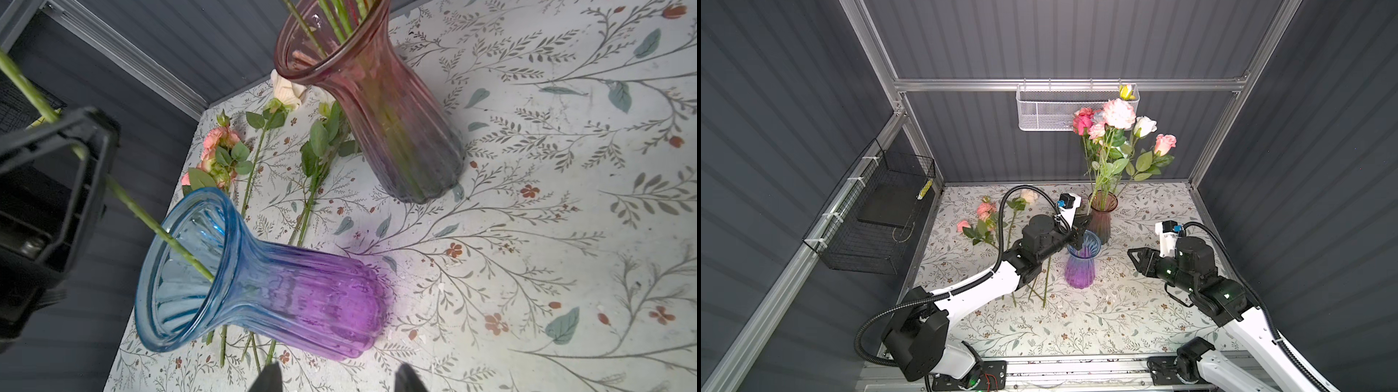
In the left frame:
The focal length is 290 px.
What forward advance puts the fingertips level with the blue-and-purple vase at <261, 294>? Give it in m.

Close to 0.101 m.

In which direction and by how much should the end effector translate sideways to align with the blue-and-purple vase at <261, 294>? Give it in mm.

About 52 mm left, I think.

